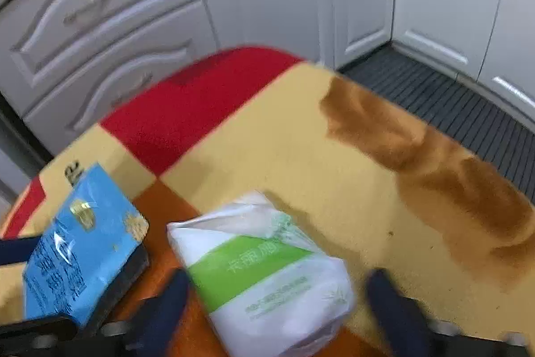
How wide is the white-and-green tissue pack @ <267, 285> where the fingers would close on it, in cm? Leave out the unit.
5.1

